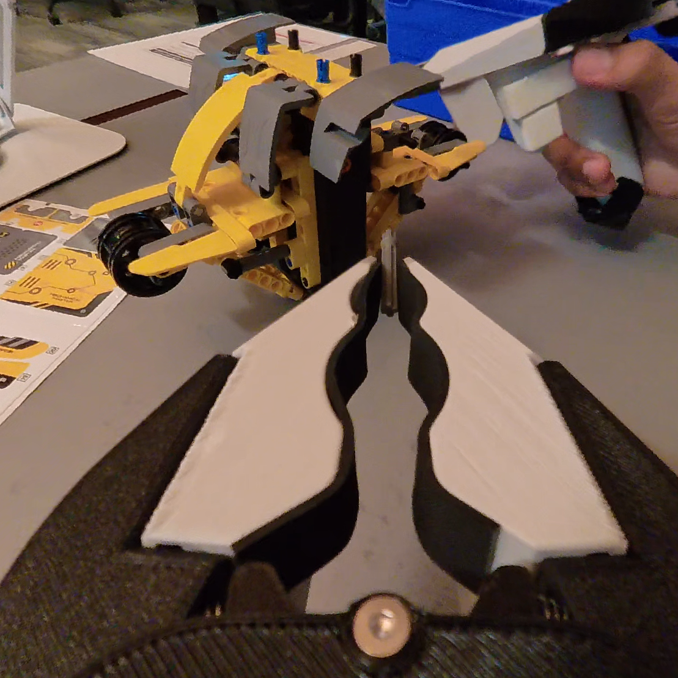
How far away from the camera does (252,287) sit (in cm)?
29.5

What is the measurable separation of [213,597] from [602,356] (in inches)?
9.63

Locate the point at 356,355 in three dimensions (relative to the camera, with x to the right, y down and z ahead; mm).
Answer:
(4, 3, 104)

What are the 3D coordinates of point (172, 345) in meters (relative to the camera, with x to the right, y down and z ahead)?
(-0.083, 0.002, 0.263)

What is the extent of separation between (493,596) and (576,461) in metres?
0.03

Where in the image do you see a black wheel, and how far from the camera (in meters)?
[132, 250], 0.202 meters

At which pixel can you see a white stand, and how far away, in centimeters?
(0, 84), 39.8 centimeters

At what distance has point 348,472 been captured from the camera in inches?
2.97

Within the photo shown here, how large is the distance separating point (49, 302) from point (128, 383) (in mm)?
82

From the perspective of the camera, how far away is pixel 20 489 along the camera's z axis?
0.21 metres

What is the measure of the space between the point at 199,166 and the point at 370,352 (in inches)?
4.72

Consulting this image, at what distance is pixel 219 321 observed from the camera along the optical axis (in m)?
0.27

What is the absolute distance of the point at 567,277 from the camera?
0.968 ft

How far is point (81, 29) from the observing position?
3243 mm

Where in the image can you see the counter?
[630, 363]

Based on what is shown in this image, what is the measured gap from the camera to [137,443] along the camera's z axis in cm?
8.3

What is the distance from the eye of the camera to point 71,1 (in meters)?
3.68
